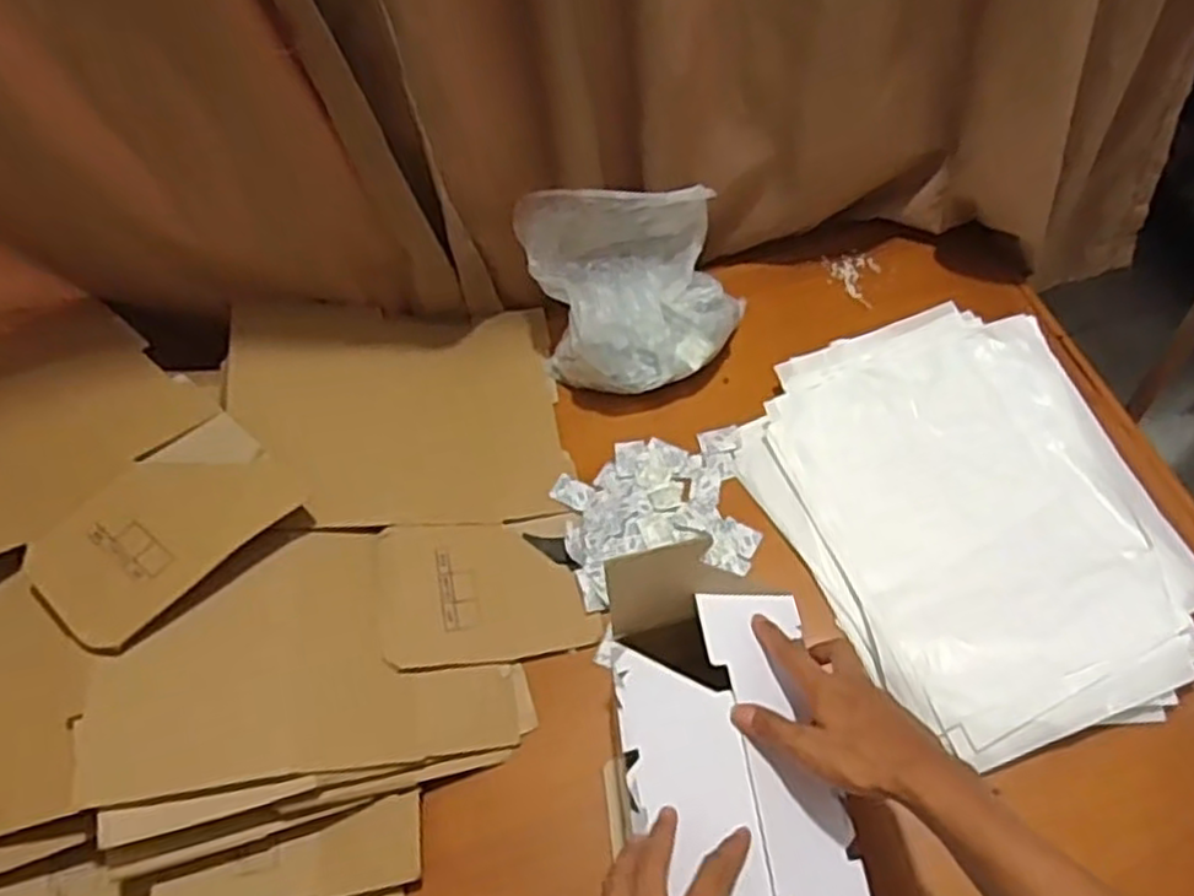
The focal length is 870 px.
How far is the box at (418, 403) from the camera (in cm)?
84.6
